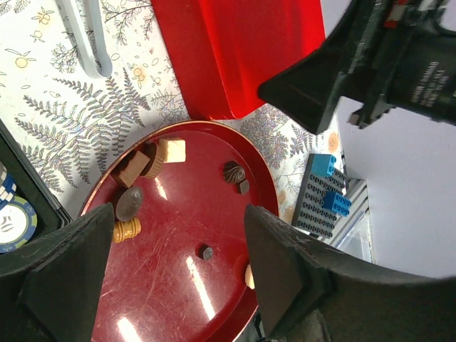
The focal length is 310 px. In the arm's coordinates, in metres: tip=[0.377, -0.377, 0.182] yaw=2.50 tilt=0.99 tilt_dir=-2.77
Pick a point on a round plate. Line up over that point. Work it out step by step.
Round plate: pixel (176, 297)
Going straight down, the gripper lands at: (68, 182)
Gap right in the picture ~ 0.123 m
Gap up in the picture ~ -0.146 m
Picture right, in the arm's axes = (cos(yaw), sin(yaw)) = (cos(2.50), sin(2.50)) = (-0.801, 0.598)
Picture up, in the arm's axes = (-sin(yaw), cos(yaw)) = (-0.598, -0.801)
Move = gap right * picture right + gap up * picture up = 0.123 * (-0.801, 0.598) + (-0.146) * (-0.598, -0.801) = (-0.011, 0.191) m
New position = tip + move = (0.377, -0.377) + (-0.011, 0.191) = (0.366, -0.186) m
Distance to move = sqrt((-0.011)**2 + 0.191**2) = 0.191 m
Lined up already (within 0.02 m)? 0.191 >= 0.02, so no
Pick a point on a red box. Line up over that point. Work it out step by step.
Red box: pixel (235, 40)
Going straight down, the gripper lands at: (68, 182)
Gap right in the picture ~ 0.131 m
Gap up in the picture ~ 0.133 m
Picture right, in the arm's axes = (cos(yaw), sin(yaw)) = (cos(2.50), sin(2.50)) = (-0.801, 0.598)
Picture up, in the arm's axes = (-sin(yaw), cos(yaw)) = (-0.598, -0.801)
Move = gap right * picture right + gap up * picture up = 0.131 * (-0.801, 0.598) + 0.133 * (-0.598, -0.801) = (-0.184, -0.028) m
New position = tip + move = (0.377, -0.377) + (-0.184, -0.028) = (0.193, -0.405) m
Distance to move = sqrt((-0.184)**2 + (-0.028)**2) = 0.186 m
Lined up already (within 0.02 m)? 0.186 >= 0.02, so no
